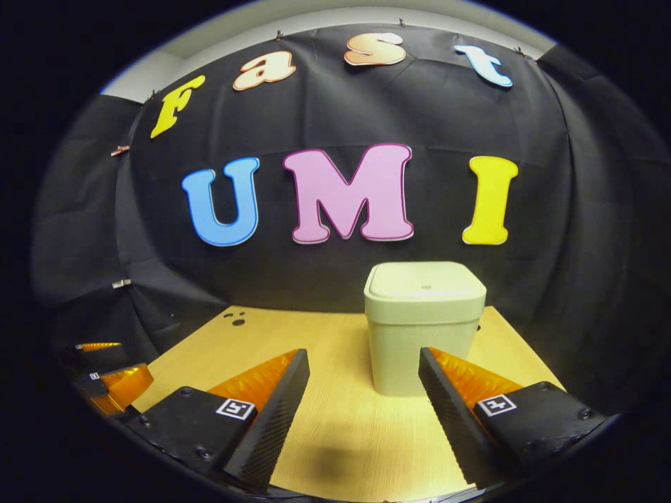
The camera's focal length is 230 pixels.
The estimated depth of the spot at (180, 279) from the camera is 851 mm.
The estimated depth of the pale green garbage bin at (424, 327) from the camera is 306 mm.
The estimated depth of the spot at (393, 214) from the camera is 589 mm.
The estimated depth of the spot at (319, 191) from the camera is 606 mm.
